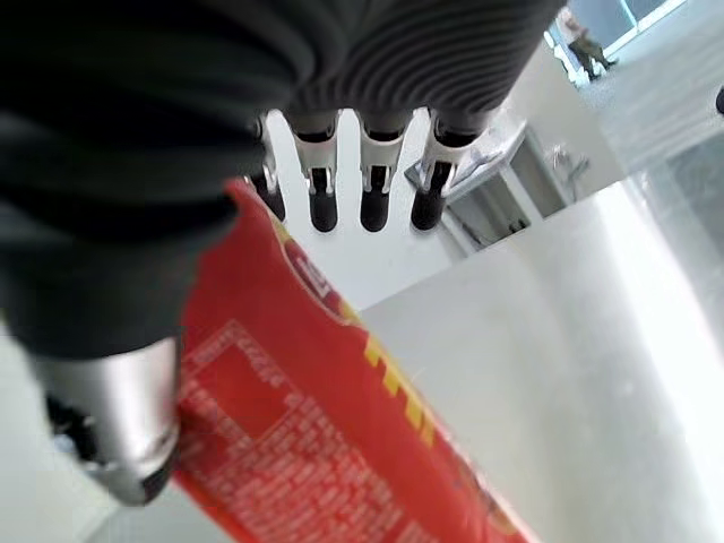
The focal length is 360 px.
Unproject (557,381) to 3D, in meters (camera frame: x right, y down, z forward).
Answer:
(0.130, 0.057, 0.219)

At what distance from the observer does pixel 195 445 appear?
0.082m

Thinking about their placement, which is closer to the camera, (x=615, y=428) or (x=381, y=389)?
(x=381, y=389)

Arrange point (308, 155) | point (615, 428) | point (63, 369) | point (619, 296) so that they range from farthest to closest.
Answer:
point (619, 296) > point (615, 428) > point (308, 155) > point (63, 369)

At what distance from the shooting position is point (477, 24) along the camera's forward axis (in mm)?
60

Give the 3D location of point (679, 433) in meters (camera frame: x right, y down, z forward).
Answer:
(0.146, 0.063, 0.154)

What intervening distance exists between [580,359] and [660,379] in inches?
1.73

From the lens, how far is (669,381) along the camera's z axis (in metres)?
0.174

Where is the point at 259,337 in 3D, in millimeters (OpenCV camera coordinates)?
(-20, 11, 82)

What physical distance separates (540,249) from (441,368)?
0.557ft

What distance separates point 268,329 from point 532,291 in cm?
29.8

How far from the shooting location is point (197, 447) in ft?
0.268

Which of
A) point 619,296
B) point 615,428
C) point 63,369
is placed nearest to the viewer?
point 63,369

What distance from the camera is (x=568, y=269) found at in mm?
306

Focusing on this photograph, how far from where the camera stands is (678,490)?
13.9 cm

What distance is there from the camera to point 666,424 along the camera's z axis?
160 mm

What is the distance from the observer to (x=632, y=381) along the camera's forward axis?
0.187 meters

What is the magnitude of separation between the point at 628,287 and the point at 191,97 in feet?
0.952

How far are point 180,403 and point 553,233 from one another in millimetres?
402

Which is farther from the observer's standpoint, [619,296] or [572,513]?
[619,296]

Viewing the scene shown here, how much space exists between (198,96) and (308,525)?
3.53 inches

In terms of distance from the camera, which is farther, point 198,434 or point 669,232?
point 669,232

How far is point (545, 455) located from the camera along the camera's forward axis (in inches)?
7.31
